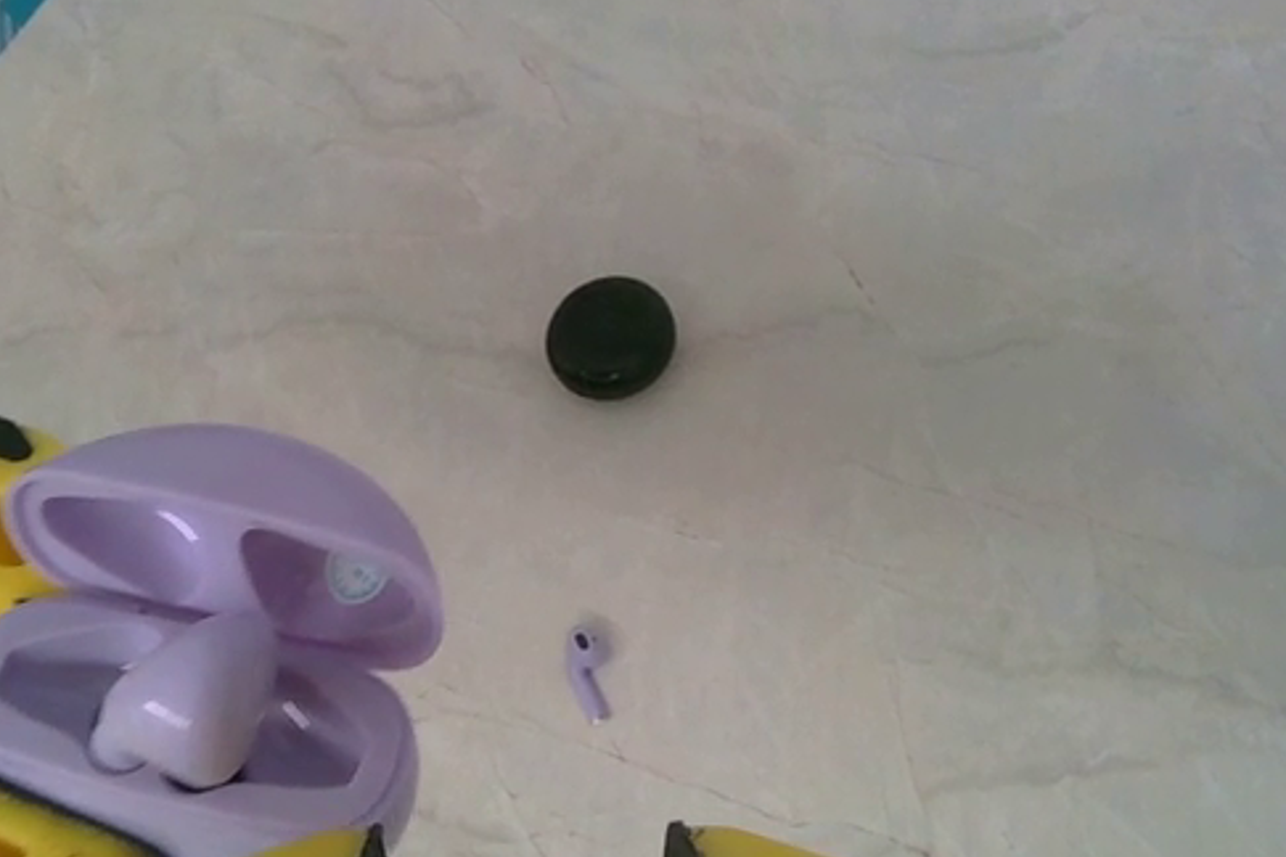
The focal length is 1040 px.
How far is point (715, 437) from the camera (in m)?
0.378
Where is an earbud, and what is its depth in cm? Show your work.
Location: (186, 710)
Edges: (156, 769), (230, 611)
Apparent size = sqrt((230 - 156)^2 + (769 - 611)^2) = 174 px
True size ≈ 1.6 cm
Depth = focal length * true size / apparent size = 1040 * 1.6 / 174 = 9.6 cm
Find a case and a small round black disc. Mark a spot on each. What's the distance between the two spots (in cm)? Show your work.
Case: at (168, 527), depth ≈ 10.7 cm
Small round black disc: at (609, 329), depth ≈ 38.7 cm
Difference across the image ≈ 9.7 cm
Depth difference = 38.7 - 10.7 = 28.0 cm
Straight-line distance = sqrt(difference across the image^2 + depth difference^2) = sqrt(9.7^2 + 28.0^2) = 29.6 cm
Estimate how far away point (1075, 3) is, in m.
0.399
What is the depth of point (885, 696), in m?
0.327
